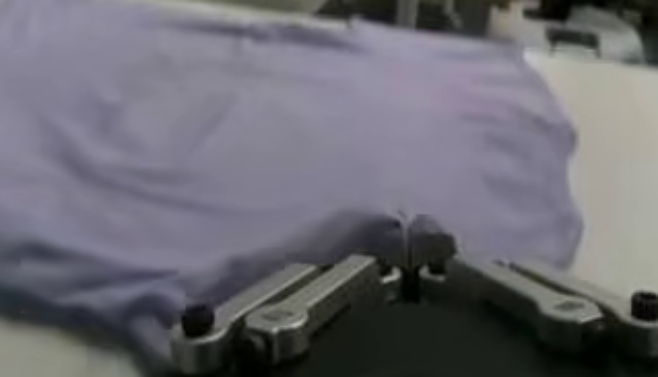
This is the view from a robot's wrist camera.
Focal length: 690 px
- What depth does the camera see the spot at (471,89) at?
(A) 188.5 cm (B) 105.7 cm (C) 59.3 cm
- C
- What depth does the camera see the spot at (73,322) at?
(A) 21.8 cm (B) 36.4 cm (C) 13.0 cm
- B
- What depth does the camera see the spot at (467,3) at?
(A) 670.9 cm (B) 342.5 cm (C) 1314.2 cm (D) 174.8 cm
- B
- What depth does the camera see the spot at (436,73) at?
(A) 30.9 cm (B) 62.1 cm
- B
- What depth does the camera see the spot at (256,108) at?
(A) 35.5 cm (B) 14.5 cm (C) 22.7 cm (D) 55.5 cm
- D
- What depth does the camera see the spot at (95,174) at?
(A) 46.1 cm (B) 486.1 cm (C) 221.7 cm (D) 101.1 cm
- A
